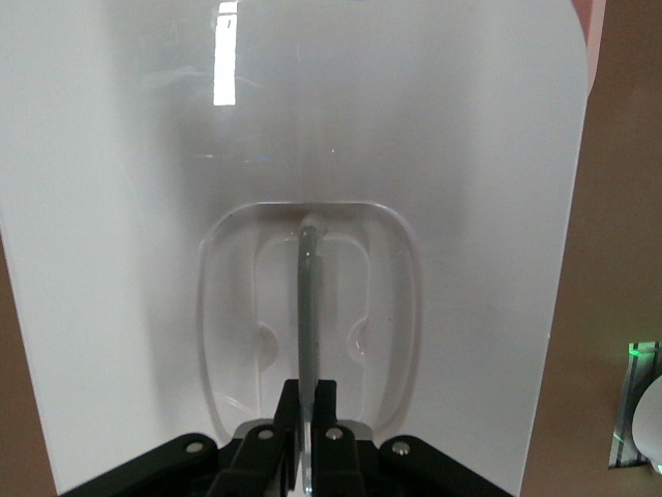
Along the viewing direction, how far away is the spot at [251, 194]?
16.4 cm
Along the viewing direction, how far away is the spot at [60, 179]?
14.9 cm
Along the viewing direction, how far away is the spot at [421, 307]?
18.3 cm
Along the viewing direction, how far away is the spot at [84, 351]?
16.6 cm
